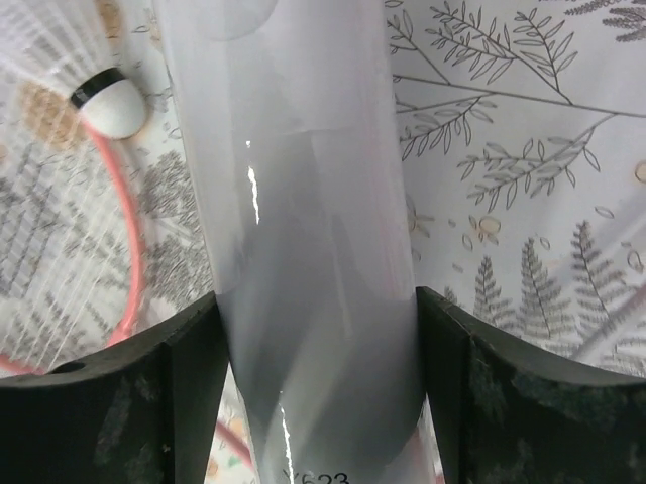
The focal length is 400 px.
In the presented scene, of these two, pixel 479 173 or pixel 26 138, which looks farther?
pixel 26 138

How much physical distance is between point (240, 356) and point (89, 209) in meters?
0.15

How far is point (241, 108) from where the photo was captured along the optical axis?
98 mm

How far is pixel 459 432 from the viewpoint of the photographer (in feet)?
0.34

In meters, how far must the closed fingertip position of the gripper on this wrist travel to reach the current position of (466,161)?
0.08

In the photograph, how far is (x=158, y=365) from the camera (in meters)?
0.09

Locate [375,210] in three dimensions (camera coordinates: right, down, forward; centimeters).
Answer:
(1.3, -1.0, 10.6)

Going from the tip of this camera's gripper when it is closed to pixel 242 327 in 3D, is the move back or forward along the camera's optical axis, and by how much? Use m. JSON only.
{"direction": "back", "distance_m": 0.038}

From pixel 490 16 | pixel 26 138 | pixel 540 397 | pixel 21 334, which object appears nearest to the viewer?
pixel 540 397

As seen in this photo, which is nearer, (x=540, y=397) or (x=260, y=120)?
(x=540, y=397)

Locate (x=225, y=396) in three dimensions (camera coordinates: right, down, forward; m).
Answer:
(-0.058, 0.086, 0.225)

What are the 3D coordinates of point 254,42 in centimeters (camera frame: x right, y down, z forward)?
(-1.7, -4.9, 9.5)

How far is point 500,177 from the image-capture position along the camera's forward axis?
0.15 metres

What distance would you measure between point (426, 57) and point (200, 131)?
9.2 cm

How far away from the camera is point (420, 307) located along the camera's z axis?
0.13 m

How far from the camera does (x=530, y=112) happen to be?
0.14 meters

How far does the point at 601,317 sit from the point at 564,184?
0.06 m

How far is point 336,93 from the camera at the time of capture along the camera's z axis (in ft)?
0.32

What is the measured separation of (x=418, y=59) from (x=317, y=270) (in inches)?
3.83

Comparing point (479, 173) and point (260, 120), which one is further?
point (479, 173)

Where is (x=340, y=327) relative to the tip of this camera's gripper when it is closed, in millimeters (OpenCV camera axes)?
(5, 2, -45)

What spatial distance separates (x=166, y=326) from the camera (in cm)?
10.3

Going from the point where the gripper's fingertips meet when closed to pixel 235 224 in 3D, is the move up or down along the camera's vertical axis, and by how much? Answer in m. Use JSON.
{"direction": "up", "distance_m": 0.025}

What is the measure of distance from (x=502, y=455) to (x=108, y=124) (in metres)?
0.19

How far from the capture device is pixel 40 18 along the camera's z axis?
14.6 centimetres

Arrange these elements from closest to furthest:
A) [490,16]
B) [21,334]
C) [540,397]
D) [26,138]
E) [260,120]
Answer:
[540,397] < [260,120] < [490,16] < [26,138] < [21,334]

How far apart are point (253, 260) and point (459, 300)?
0.10 m
